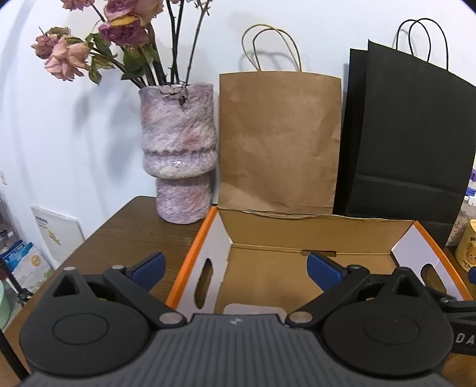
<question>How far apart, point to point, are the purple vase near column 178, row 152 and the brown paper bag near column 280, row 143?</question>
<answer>roughly 16.0 centimetres</answer>
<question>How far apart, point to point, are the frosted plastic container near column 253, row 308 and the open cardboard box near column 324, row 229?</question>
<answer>roughly 17.1 centimetres</answer>
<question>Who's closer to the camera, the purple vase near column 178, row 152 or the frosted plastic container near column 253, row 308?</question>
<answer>The frosted plastic container is nearer.</answer>
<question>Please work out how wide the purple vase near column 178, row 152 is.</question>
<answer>Just about 12.7 centimetres.</answer>
